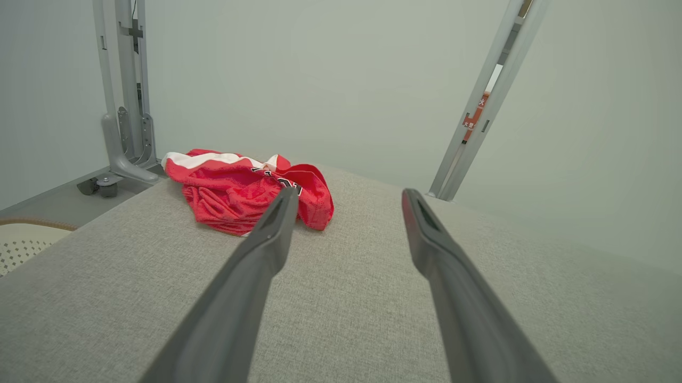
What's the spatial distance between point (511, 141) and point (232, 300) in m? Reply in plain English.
Just about 0.850 m.
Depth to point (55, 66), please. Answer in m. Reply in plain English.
Roughly 0.606 m from the viewpoint.
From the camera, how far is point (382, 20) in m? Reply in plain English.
Estimated at 0.664 m.
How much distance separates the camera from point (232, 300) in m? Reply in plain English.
0.063 m.
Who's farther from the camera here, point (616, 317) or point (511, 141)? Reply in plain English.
The farther one is point (511, 141).
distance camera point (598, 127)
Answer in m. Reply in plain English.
0.671 m, roughly.
